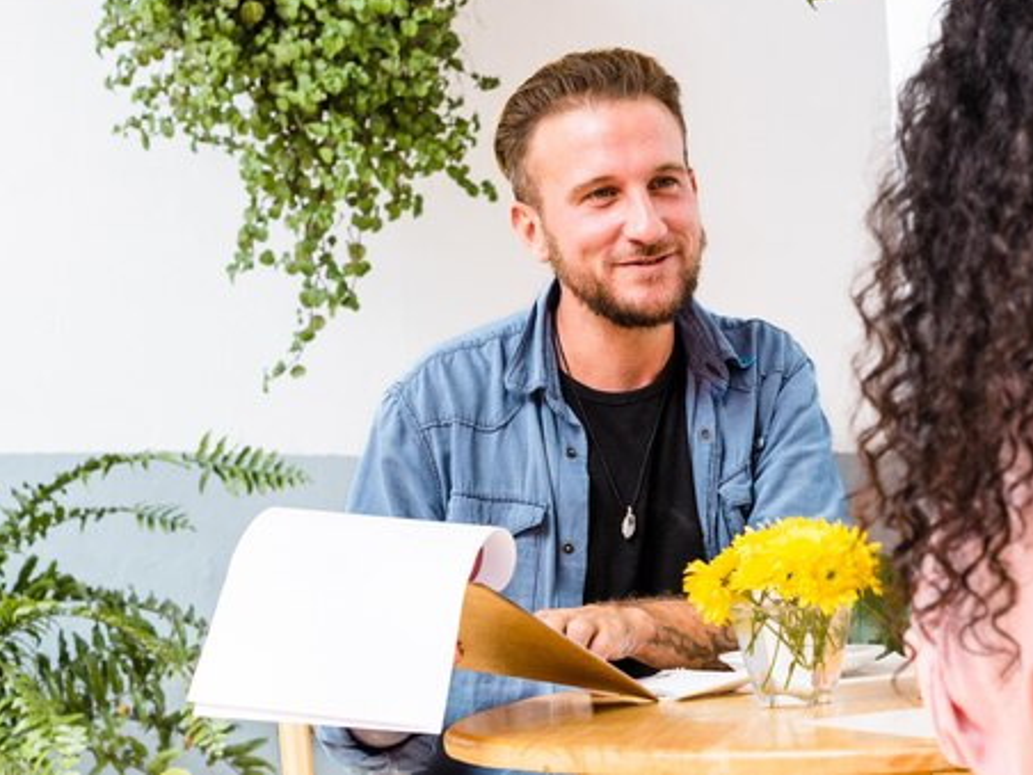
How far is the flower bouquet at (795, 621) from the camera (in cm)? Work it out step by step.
Edge pixels: (683, 587), (883, 587)
Physical span: about 19.7 cm
Span in pixels = 883 - 683 = 200 px
Focal length: about 2090 px
Distance = focal length * physical span / span in pixels = 2090 * 19.7 / 200 = 205.9 cm
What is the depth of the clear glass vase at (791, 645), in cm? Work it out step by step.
Edge pixels: (733, 631), (847, 631)
Physical span: about 11.3 cm
Span in pixels = 847 - 733 = 114 px
Distance = focal length * physical span / span in pixels = 2090 * 11.3 / 114 = 207.2 cm
